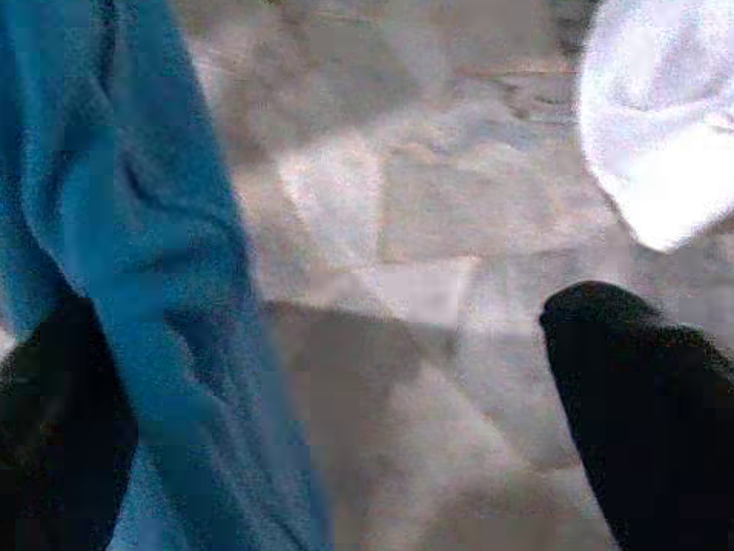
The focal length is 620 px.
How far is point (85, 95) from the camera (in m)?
0.077
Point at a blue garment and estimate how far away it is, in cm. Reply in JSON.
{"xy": [52, 43], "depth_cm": 7.6}
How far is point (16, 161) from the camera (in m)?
0.080
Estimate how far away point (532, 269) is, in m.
0.866
